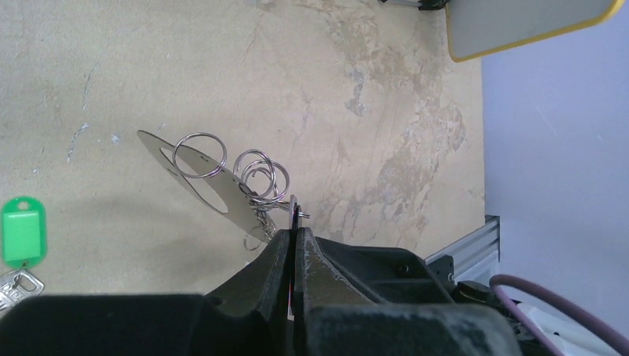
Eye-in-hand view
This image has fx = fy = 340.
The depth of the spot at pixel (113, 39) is 9.9 inches.
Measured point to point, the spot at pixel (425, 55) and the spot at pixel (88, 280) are 19.9 inches apart.
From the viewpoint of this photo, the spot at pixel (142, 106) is 10.5 inches away.
